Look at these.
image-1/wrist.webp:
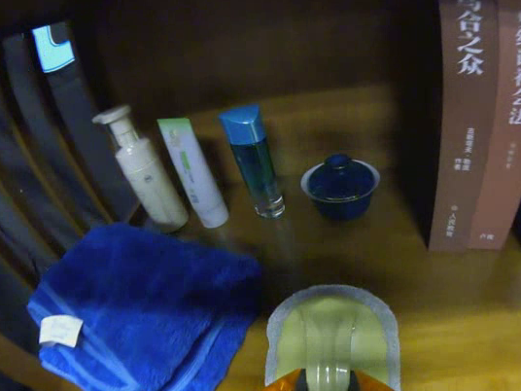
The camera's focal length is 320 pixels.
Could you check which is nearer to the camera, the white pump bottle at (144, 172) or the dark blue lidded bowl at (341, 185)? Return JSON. {"answer": "dark blue lidded bowl"}
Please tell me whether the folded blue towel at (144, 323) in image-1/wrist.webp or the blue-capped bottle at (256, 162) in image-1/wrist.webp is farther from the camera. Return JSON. {"answer": "blue-capped bottle"}
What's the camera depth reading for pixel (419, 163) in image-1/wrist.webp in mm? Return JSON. {"answer_mm": 364}
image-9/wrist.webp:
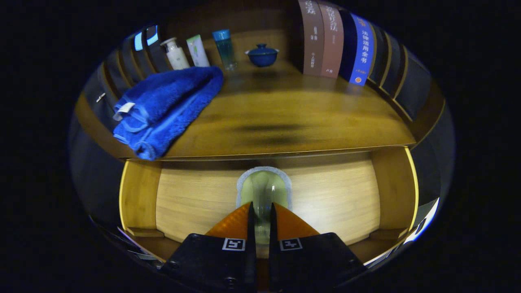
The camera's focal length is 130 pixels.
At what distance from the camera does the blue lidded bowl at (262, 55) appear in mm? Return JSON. {"answer_mm": 195}
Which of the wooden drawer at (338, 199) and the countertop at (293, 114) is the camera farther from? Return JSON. {"answer": "wooden drawer"}
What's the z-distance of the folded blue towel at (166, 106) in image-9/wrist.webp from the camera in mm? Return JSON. {"answer_mm": 117}
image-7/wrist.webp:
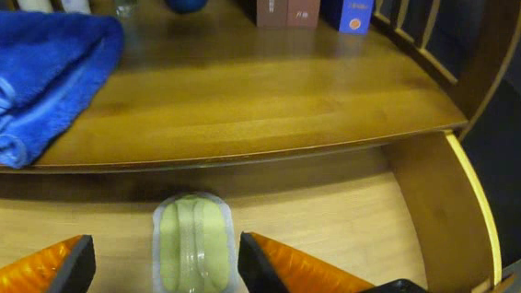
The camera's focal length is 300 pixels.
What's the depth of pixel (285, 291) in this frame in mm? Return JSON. {"answer_mm": 96}
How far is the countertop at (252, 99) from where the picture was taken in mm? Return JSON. {"answer_mm": 235}
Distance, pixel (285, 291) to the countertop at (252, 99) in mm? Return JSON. {"answer_mm": 173}
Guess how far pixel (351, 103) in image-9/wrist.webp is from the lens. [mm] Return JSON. {"answer_mm": 150}
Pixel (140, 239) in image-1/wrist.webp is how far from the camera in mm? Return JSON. {"answer_mm": 267}
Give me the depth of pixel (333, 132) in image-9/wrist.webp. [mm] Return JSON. {"answer_mm": 125}
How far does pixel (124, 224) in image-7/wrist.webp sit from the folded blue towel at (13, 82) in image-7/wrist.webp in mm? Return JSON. {"answer_mm": 189}
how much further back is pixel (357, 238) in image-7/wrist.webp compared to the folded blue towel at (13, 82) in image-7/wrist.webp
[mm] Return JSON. {"answer_mm": 142}
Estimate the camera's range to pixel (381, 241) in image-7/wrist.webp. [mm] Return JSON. {"answer_mm": 286}
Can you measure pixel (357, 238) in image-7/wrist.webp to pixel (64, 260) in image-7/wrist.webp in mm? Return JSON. {"answer_mm": 268}
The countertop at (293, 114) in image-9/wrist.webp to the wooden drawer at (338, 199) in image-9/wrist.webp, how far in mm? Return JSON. {"answer_mm": 182}
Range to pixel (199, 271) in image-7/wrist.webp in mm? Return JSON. {"answer_mm": 236}
